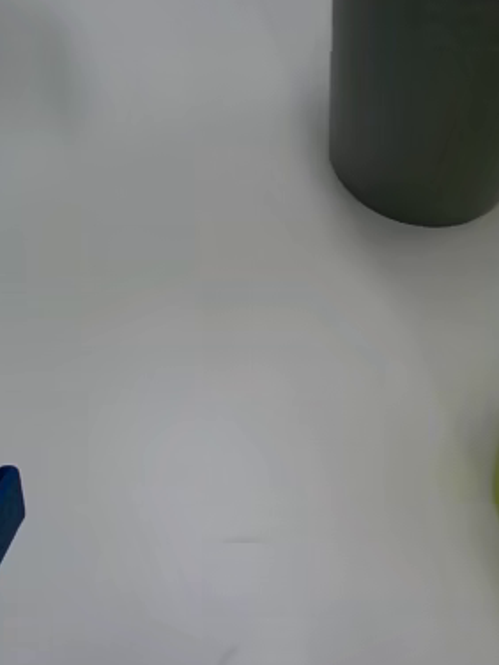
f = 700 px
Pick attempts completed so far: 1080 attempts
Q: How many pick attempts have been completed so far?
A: So far, 1080 pick attempts have been completed.
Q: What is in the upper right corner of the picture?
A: a dark grey cylindrical object
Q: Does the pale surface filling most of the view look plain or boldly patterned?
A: plain, with faint smudges
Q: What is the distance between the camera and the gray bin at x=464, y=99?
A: about 40.0 cm
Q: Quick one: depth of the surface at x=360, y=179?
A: about 52.6 cm
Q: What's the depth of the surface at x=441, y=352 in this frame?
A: about 48.7 cm
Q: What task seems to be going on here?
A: The task isn't clear, as nothing is seen being held or moved.
